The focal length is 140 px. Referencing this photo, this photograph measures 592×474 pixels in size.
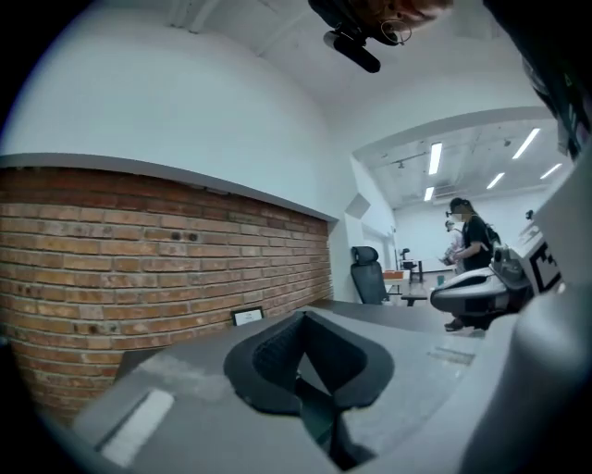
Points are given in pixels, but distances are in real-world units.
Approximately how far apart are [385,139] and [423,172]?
2.926 meters

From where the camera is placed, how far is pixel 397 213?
437.4cm

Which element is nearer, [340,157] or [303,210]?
[303,210]

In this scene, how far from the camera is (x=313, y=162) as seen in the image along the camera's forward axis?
3.332ft

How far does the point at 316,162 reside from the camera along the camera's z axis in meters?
1.059

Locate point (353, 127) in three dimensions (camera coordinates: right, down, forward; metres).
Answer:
(0.579, -1.211, 1.197)

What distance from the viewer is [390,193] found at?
12.473ft

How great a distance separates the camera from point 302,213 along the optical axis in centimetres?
105.7

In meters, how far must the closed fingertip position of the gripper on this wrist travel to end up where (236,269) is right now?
0.618

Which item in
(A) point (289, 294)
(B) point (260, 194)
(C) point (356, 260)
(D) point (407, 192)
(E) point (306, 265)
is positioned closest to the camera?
(B) point (260, 194)

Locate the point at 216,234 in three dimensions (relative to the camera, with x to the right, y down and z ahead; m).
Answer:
(-0.379, -0.027, 0.589)

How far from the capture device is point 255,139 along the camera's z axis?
25.06 inches

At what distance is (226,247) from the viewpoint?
61.5 centimetres

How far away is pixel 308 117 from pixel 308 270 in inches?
56.70

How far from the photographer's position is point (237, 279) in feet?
2.071

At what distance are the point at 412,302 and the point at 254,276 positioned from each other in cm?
132.3

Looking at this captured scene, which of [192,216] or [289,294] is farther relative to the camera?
[289,294]

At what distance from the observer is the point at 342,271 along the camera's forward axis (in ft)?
3.836

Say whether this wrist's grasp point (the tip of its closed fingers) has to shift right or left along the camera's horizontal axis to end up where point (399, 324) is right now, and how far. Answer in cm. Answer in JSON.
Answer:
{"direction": "right", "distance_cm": 43.8}

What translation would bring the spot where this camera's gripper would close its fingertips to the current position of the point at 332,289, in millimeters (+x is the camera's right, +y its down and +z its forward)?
(292, 390, 1105)

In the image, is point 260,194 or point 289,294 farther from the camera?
point 289,294

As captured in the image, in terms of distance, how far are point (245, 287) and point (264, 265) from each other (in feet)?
0.519

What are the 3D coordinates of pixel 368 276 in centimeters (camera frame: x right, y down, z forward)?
(57.4, 29.8, 107.7)

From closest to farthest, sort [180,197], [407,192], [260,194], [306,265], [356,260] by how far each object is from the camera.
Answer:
[180,197] < [260,194] < [306,265] < [356,260] < [407,192]

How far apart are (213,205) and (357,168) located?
1.287 meters

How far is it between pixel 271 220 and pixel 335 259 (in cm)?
69.3

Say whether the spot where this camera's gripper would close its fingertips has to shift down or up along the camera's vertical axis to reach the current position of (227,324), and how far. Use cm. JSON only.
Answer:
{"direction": "down", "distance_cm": 33.5}
